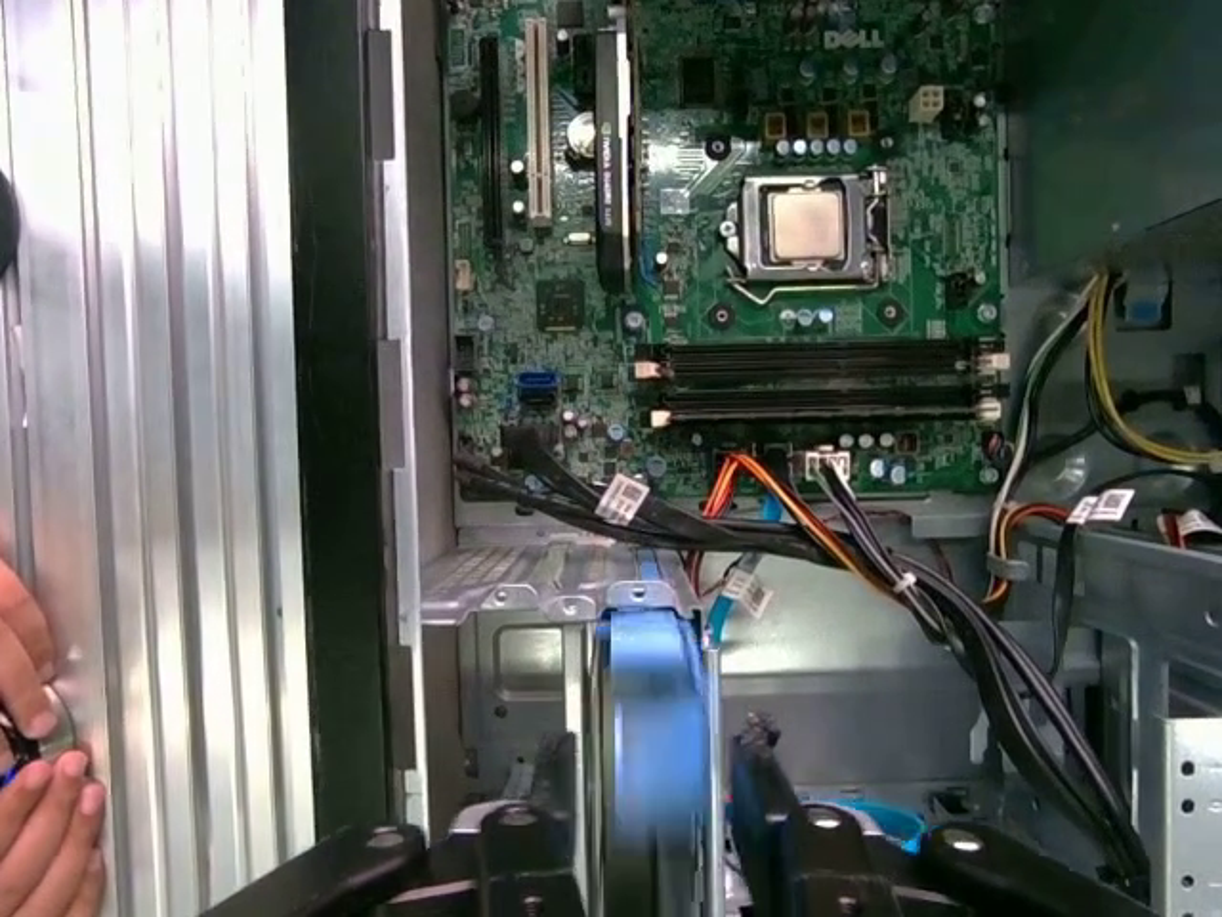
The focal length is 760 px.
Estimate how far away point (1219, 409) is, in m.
0.341
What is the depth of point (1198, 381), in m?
0.342
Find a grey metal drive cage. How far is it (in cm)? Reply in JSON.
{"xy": [518, 595], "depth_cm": 19.9}
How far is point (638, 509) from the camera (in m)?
0.267
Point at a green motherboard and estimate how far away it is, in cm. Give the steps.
Location: (695, 262)
Endpoints: (451, 248), (1001, 248)
Apparent span = 1001 − 451 = 550 px
Physical span ≈ 24.4 cm
Depth = focal length × physical span ÷ apparent span = 760 × 24.4 ÷ 550 = 33.7 cm
